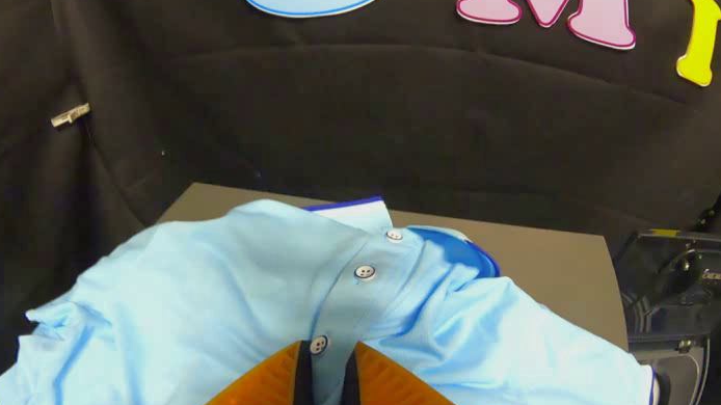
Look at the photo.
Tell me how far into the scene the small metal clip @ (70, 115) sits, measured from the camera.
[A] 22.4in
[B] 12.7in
A
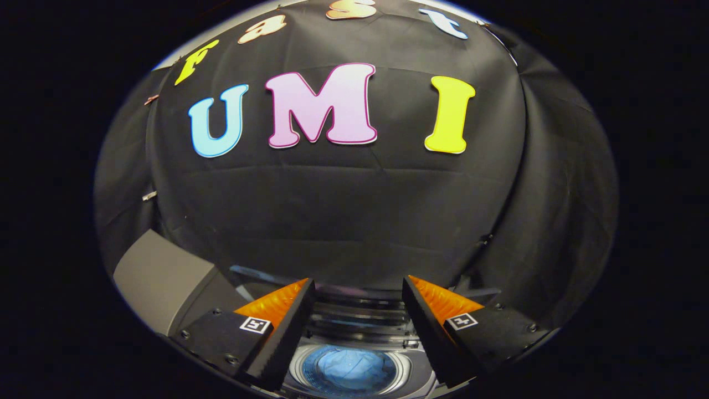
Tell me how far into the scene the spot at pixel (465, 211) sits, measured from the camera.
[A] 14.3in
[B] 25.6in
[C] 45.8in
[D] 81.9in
B
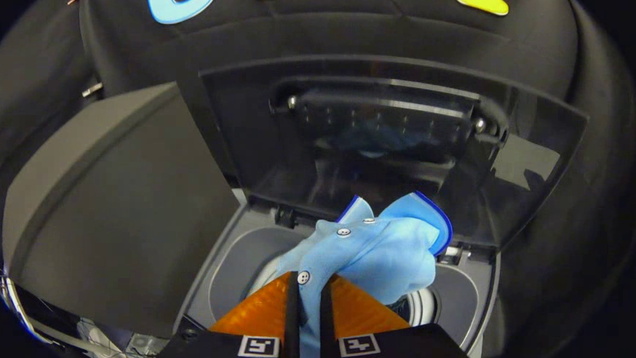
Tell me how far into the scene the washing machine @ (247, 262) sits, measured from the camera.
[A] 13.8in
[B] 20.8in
A
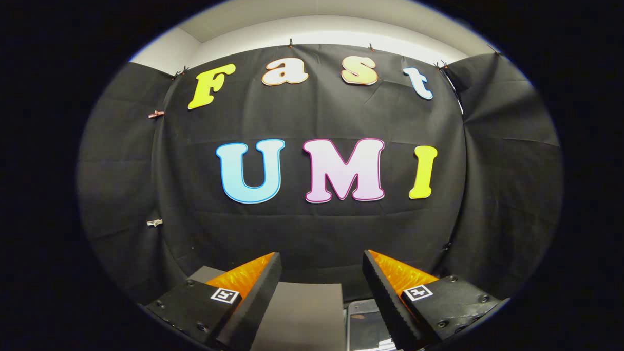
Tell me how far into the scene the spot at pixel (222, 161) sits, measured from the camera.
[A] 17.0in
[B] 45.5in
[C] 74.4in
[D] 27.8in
D
